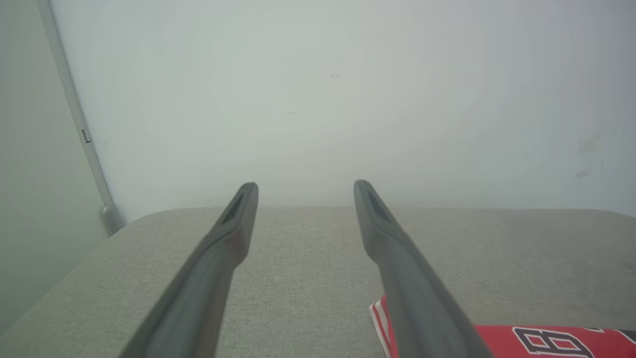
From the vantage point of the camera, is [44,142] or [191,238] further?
[44,142]

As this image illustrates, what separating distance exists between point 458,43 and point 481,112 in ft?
0.600

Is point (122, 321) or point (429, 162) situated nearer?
point (122, 321)

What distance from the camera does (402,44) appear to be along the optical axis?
552 mm

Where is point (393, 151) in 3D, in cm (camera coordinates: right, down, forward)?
(20.4, -5.1, 65.0)

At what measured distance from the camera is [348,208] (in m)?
0.495

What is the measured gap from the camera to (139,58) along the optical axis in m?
0.564

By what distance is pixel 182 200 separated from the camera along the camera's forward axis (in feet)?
2.374

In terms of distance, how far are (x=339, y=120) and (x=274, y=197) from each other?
290 mm

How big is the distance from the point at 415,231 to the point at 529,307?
174 millimetres

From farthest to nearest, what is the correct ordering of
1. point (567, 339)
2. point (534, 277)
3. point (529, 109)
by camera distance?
point (529, 109) > point (534, 277) > point (567, 339)

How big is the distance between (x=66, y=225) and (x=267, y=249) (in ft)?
1.944

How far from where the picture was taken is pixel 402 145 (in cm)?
64.4

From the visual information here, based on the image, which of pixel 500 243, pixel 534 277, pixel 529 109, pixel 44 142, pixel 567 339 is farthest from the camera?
pixel 529 109

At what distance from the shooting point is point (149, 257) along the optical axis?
0.355 metres

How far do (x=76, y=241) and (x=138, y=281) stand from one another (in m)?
0.498

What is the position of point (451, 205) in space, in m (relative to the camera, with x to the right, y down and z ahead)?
(0.394, 0.101, 0.712)

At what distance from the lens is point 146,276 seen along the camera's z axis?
319 mm

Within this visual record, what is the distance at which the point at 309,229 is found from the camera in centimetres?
42.0

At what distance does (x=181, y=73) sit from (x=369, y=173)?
0.537m

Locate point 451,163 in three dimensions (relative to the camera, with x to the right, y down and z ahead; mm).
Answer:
(367, -20, 663)

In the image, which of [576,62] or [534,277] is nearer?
[534,277]

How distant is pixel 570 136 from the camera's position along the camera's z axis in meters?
0.633
